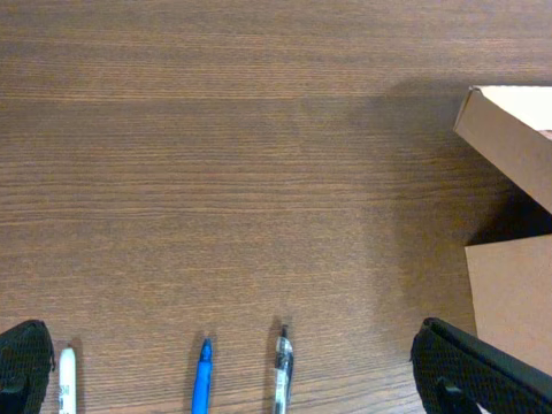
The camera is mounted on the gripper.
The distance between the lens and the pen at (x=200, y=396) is 0.276 m.
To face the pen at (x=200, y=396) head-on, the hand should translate 0.028 m left and 0.175 m down.
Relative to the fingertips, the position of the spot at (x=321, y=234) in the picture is higher.
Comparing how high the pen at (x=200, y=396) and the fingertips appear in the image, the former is lower.
